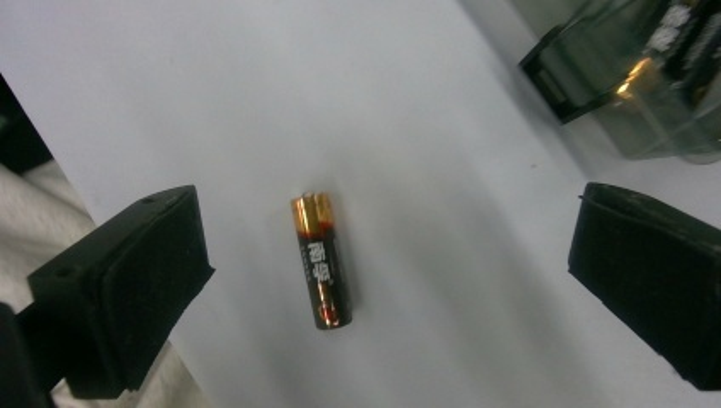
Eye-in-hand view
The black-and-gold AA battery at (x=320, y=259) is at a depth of 132 mm.
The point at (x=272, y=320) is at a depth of 149 mm.
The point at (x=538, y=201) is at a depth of 134 mm.
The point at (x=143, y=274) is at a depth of 65 mm.
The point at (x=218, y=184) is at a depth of 150 mm.
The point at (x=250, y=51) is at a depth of 146 mm.
